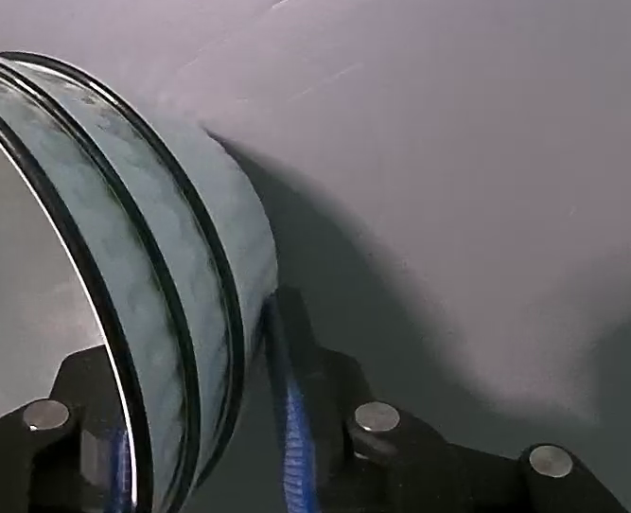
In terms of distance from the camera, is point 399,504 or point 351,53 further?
point 351,53

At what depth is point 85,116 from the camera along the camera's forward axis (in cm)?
8.8

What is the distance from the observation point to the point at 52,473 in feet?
0.23

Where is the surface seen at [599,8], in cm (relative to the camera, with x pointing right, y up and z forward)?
(7.2, 5.5, 12.1)

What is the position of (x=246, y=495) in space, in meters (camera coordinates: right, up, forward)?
(-0.019, -0.078, 0.178)

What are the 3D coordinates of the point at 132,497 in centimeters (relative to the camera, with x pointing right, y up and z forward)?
(-2.4, -3.5, 7.5)

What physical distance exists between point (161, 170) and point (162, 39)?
0.07 metres

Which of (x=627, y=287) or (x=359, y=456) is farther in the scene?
(x=627, y=287)

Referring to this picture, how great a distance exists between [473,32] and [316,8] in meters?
0.04

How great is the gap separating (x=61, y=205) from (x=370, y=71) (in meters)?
0.09

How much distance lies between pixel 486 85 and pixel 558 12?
0.085ft

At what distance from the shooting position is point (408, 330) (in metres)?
0.15

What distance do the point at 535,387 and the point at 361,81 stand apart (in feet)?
0.30

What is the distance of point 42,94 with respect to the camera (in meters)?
0.08

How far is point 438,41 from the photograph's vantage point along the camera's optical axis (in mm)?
134

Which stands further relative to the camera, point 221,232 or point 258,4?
point 258,4

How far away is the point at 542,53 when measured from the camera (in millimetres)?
128

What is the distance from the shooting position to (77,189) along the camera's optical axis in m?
0.07

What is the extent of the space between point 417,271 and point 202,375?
2.93 inches

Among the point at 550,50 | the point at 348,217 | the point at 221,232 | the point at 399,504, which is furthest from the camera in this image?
the point at 348,217

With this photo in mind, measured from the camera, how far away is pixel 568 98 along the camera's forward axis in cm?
12.9

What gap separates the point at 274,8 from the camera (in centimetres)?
14.2

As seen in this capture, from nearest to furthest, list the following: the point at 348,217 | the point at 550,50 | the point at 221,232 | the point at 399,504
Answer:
the point at 399,504, the point at 221,232, the point at 550,50, the point at 348,217
